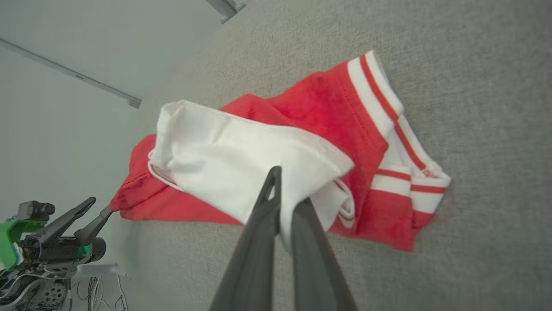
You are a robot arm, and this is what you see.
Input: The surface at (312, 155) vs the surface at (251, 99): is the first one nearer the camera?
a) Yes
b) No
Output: a) Yes
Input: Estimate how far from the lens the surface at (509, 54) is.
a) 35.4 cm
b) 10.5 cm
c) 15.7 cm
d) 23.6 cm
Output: b) 10.5 cm
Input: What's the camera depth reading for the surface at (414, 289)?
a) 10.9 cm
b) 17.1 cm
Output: a) 10.9 cm
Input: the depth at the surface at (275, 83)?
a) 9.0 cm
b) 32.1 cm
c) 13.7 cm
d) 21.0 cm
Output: d) 21.0 cm
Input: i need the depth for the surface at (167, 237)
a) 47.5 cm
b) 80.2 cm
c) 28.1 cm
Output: c) 28.1 cm
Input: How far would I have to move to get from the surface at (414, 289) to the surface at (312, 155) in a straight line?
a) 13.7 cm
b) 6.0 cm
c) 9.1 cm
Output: c) 9.1 cm
